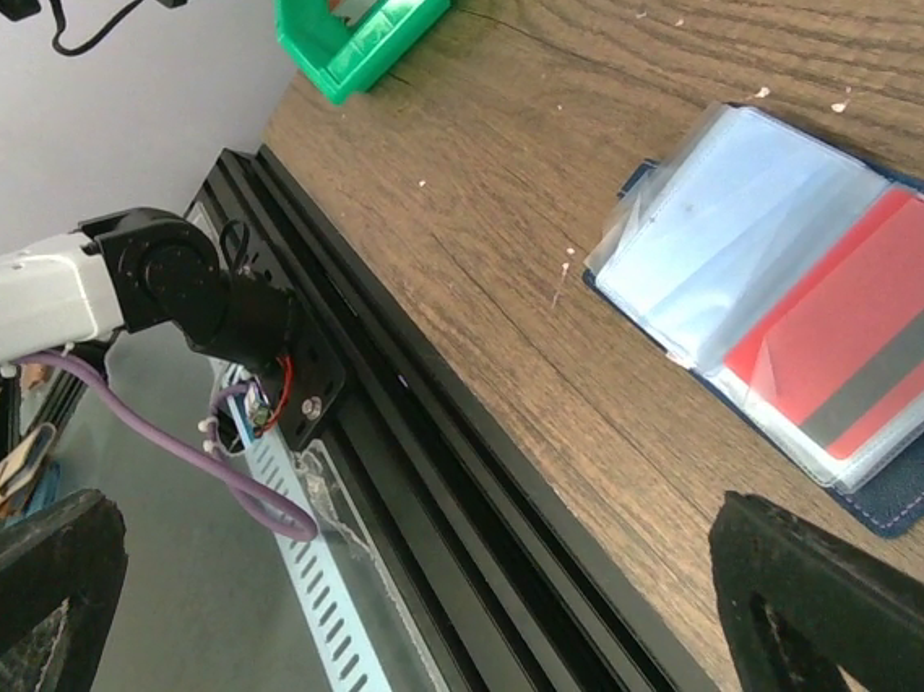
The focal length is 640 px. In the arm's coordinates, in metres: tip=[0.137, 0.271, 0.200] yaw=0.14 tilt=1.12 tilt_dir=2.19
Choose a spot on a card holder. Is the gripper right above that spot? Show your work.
Card holder: at (892, 501)
Going straight down, the gripper lands at: (795, 591)
Gap right in the picture ≈ 0.036 m
Gap up in the picture ≈ 0.025 m
Picture right, in the arm's axes = (cos(yaw), sin(yaw)) = (cos(0.14), sin(0.14)) = (0.990, 0.140)
Picture up, in the arm's axes = (-sin(yaw), cos(yaw)) = (-0.140, 0.990)
Move = gap right × picture right + gap up × picture up = 0.036 × (0.990, 0.140) + 0.025 × (-0.140, 0.990) = (0.032, 0.030) m
Goal = tip + move = (0.137, 0.271) + (0.032, 0.030) = (0.169, 0.301) m
Length of the move = √(0.032² + 0.030²) = 0.044 m
Lined up (within 0.02 m)? 0.044 ≥ 0.02, so no
